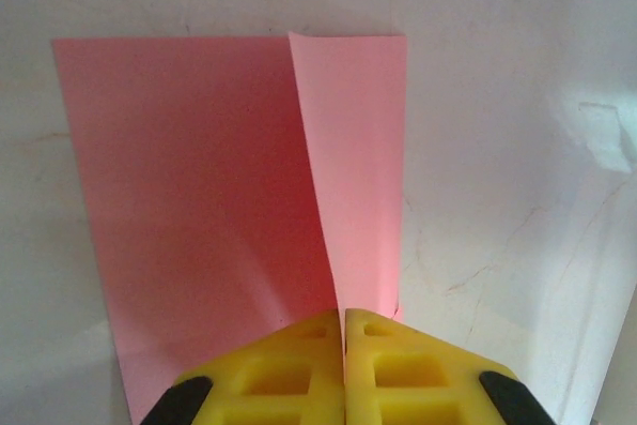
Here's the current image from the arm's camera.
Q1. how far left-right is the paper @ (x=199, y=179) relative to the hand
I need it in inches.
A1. 1.3 inches left

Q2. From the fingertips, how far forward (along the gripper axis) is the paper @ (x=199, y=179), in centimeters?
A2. 1.7 centimeters

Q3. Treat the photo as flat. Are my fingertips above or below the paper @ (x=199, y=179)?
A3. below

